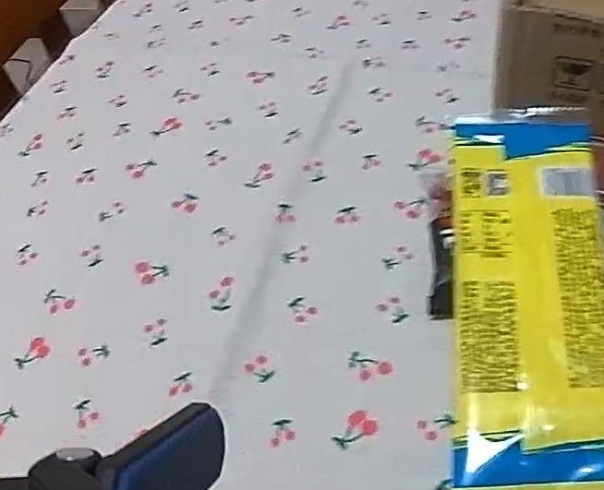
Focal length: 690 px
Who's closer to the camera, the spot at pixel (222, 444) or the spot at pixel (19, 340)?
spot at pixel (222, 444)
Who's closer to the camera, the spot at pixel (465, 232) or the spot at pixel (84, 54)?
spot at pixel (465, 232)
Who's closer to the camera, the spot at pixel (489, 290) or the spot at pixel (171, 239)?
spot at pixel (489, 290)
